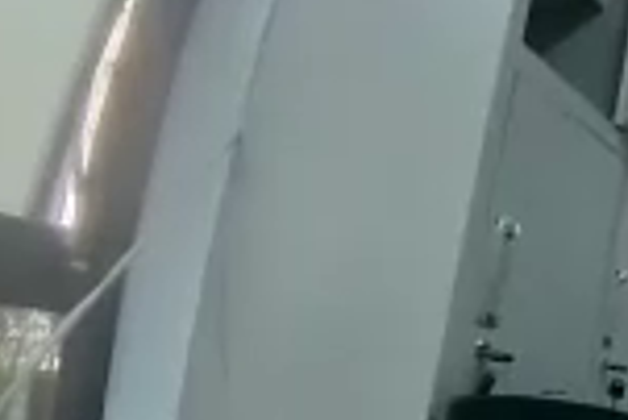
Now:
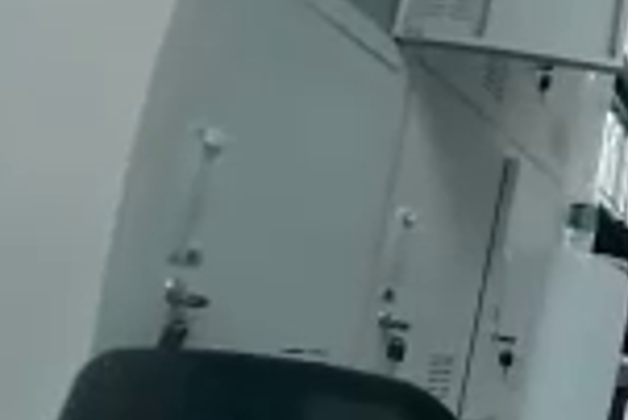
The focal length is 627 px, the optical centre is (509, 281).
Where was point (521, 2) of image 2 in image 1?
out of view
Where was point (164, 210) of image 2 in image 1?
[474, 283]
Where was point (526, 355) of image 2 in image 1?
out of view
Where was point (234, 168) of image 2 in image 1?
[520, 248]
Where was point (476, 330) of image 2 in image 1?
out of view
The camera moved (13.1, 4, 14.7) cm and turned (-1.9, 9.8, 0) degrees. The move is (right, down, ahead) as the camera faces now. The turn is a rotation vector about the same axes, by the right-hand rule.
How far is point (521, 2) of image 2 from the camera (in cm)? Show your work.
In image 1: out of view, so can't triangulate
Depth: about 68.9 cm
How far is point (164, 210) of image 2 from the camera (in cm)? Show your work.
In image 1: (474, 283)
Lens distortion: too large to triangulate
Depth: about 44.5 cm
